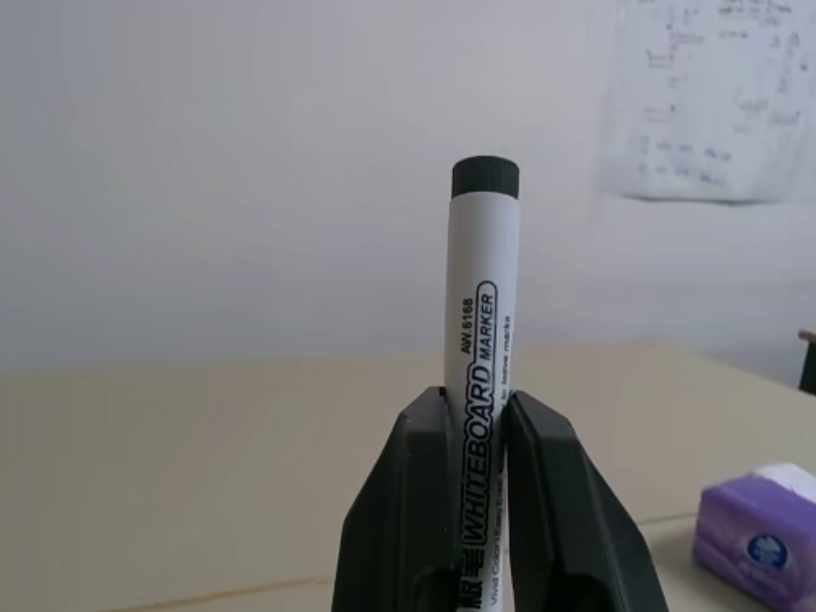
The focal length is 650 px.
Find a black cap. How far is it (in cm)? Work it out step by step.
Location: (477, 174)
Opposite edges: (453, 176), (518, 178)
Size in pixels = √((518 − 453)² + (178 − 176)²) = 65 px
Real size ≈ 1.2 cm
Depth = focal length × real size / size in pixels = 650 × 1.2 / 65 = 12.0 cm
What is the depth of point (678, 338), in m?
1.48
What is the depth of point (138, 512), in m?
0.49
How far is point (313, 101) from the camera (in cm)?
101.4
